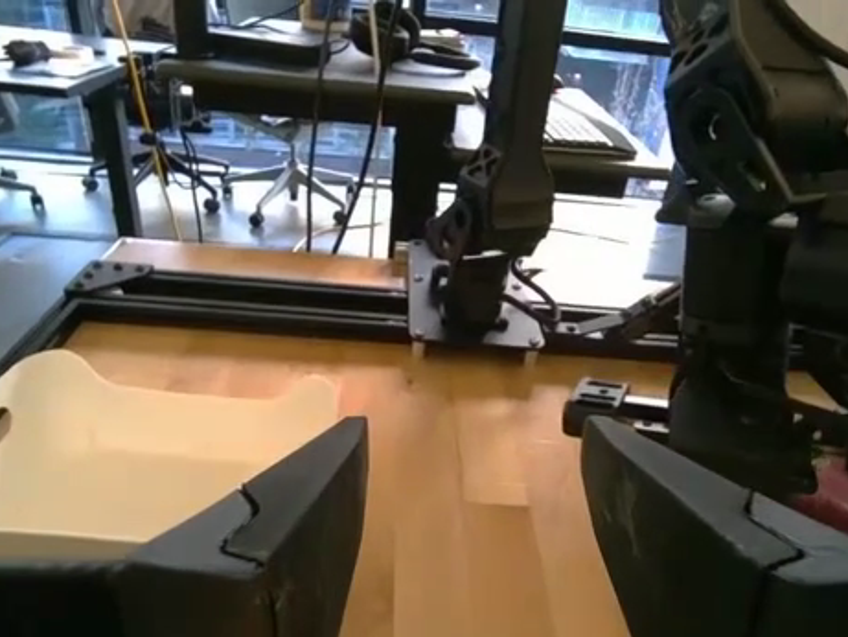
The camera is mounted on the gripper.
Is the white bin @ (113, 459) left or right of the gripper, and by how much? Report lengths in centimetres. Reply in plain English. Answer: Around 21.9 cm to the left.
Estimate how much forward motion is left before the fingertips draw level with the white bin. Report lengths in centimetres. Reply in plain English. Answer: That'd be 24.5 cm.
